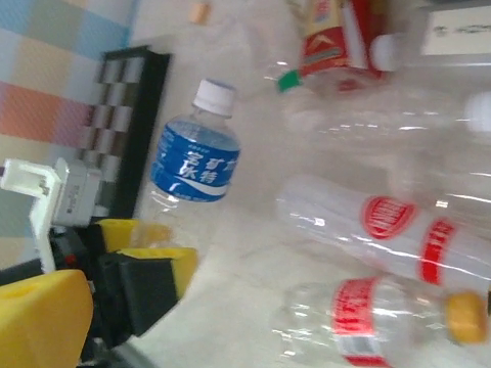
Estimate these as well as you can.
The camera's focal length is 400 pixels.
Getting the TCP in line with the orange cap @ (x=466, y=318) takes 11 centimeters right and 13 centimeters down.
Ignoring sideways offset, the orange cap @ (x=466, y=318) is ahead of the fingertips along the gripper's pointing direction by 10 centimeters.
